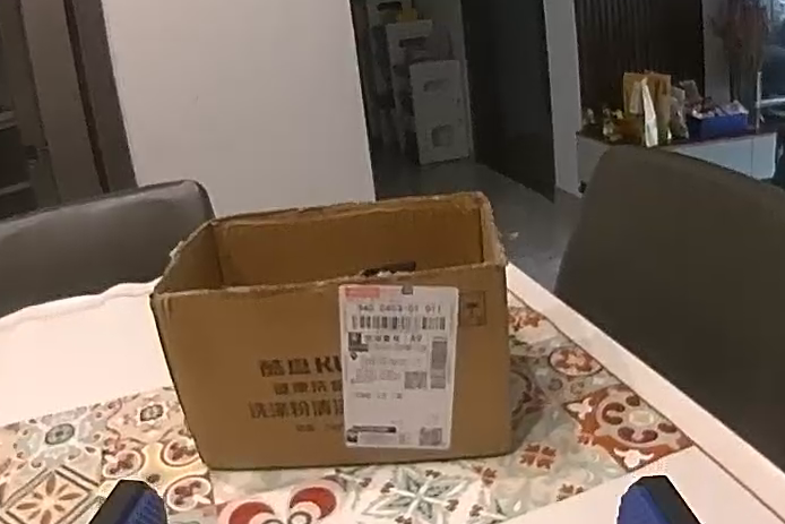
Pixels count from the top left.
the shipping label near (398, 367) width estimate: 73mm
